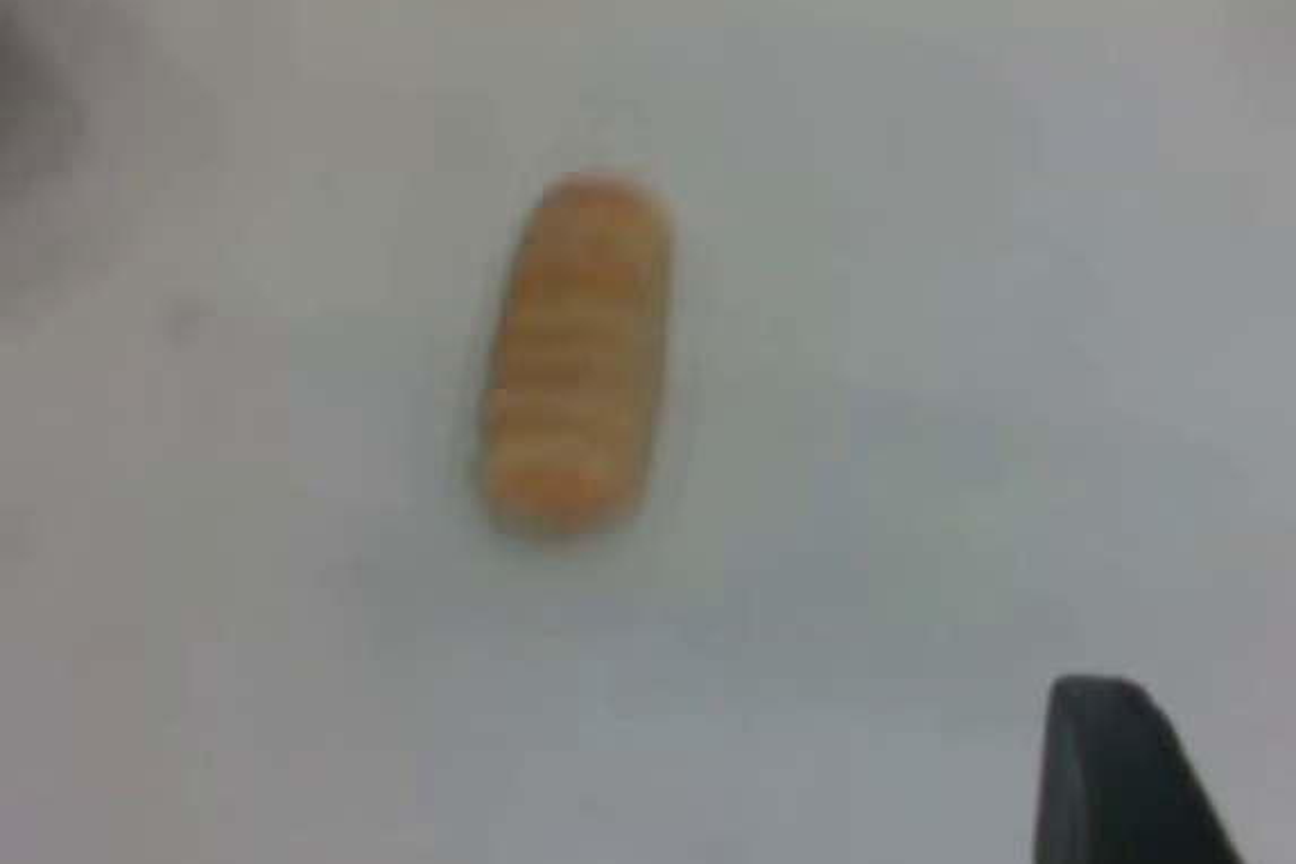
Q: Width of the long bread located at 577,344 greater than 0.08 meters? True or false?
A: false
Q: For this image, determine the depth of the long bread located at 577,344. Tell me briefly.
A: In this image, the depth of the long bread located at 577,344 is roughly 483 millimeters.
